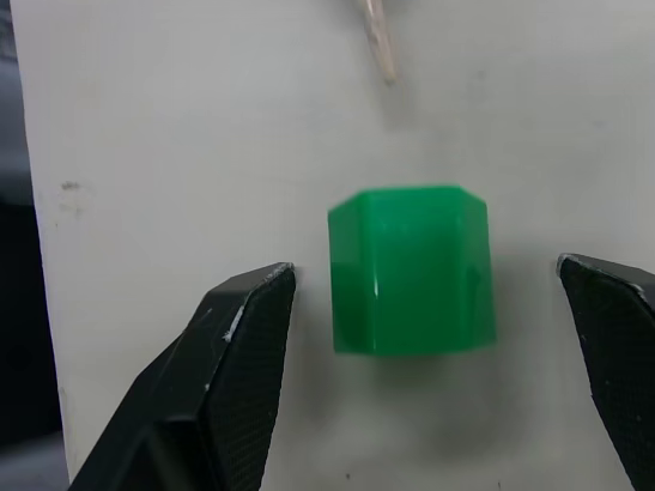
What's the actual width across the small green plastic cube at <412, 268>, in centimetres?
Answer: About 3 centimetres.
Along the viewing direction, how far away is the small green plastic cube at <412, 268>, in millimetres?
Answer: About 81 millimetres from the camera.
